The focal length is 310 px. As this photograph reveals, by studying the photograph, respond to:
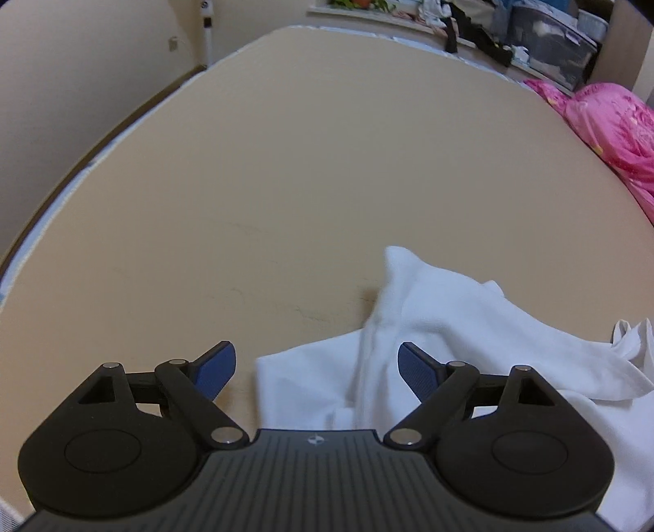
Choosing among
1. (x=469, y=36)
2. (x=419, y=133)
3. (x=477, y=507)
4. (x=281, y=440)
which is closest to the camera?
(x=477, y=507)

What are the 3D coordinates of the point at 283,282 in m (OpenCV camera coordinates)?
(-0.029, 0.005, 0.258)

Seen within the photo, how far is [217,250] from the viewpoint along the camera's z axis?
0.885 feet

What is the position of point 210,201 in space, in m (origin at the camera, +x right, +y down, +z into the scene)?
(-0.116, -0.081, 0.306)

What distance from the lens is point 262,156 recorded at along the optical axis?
360 mm

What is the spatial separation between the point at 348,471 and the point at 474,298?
0.661ft

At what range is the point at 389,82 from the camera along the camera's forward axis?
1.954ft

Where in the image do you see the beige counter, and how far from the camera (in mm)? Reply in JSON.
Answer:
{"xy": [286, 183], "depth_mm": 332}

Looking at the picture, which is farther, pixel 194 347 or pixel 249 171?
pixel 249 171

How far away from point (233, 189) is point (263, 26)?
178.3cm

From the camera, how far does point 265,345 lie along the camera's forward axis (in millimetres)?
224

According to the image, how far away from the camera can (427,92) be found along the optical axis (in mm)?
597

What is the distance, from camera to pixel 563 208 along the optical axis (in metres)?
0.399

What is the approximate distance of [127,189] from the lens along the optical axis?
31.0cm

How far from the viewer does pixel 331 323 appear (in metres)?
0.239

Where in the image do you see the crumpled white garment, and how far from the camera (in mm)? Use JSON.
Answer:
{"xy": [444, 327], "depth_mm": 203}

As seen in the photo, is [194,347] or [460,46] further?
[460,46]

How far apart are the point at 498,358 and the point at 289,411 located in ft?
0.506

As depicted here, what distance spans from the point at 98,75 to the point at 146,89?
0.386 meters
